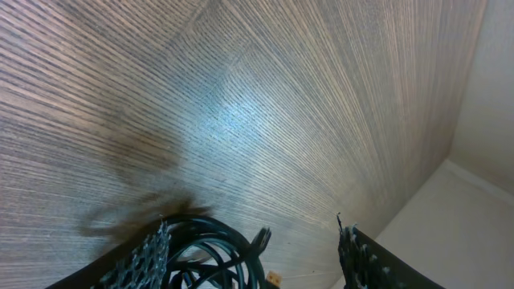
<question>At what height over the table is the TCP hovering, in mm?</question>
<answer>93</answer>
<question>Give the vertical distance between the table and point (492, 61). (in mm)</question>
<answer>27</answer>
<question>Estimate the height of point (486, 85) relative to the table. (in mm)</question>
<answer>31</answer>
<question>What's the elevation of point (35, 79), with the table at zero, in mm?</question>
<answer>0</answer>
